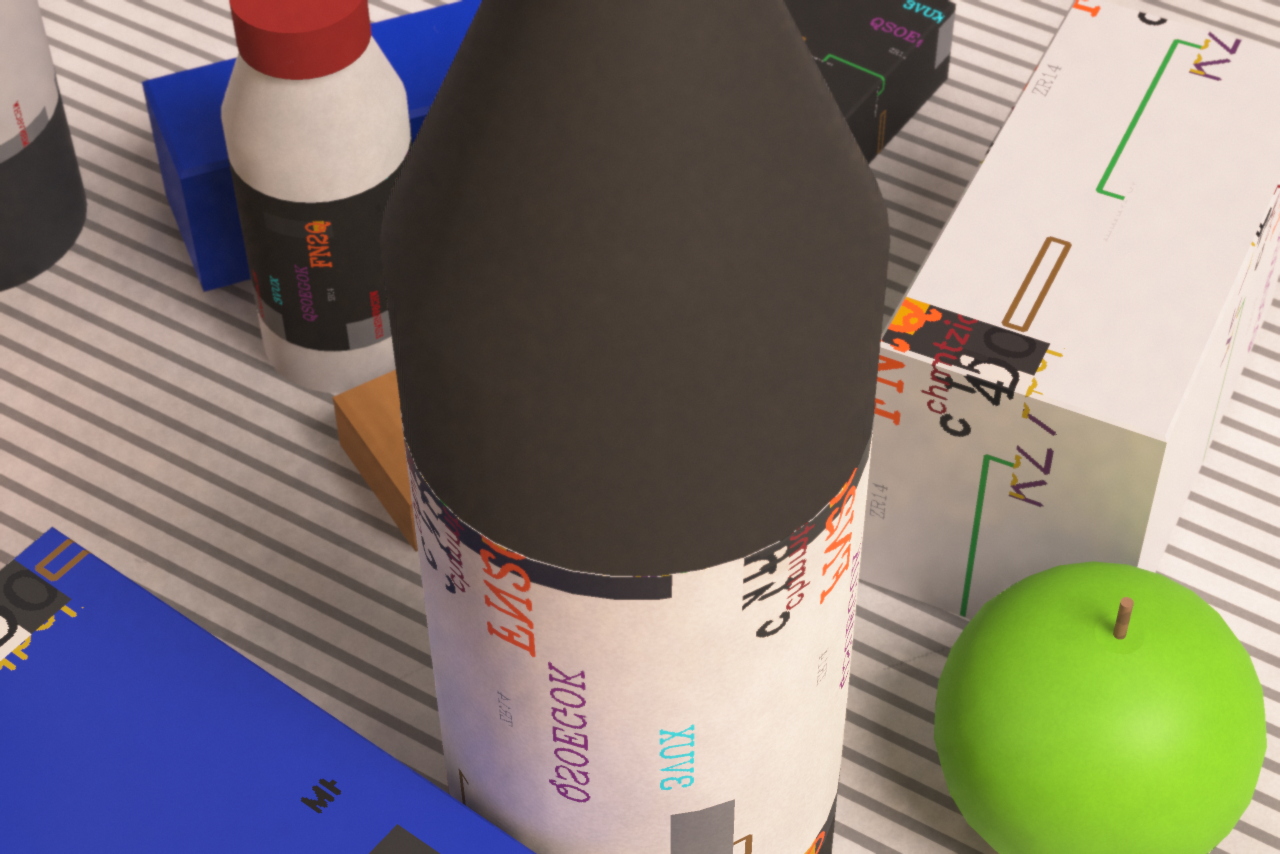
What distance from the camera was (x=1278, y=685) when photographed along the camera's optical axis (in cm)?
52.3

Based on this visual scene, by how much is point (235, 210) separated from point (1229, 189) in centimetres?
24.1

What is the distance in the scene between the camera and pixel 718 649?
372 mm

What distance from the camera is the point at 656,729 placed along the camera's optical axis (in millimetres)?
385

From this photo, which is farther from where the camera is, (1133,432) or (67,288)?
(67,288)

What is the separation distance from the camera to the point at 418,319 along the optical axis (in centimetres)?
33.9

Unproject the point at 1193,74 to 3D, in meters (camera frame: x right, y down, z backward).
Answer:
(0.126, -0.080, -0.541)

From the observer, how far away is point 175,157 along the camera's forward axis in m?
0.58

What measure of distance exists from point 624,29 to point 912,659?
0.25 meters

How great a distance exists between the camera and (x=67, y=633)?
0.45 meters

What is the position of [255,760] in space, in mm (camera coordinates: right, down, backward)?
(-70, 60, -430)

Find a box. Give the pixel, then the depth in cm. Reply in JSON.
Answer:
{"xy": [1079, 314], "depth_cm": 49.0}

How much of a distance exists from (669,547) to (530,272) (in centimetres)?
5.2

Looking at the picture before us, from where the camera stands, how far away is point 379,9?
68.4 cm

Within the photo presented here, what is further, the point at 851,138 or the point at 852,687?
the point at 852,687

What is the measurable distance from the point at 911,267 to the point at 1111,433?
0.15 meters

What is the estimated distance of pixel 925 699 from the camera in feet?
1.71

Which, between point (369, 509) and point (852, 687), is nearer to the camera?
point (852, 687)
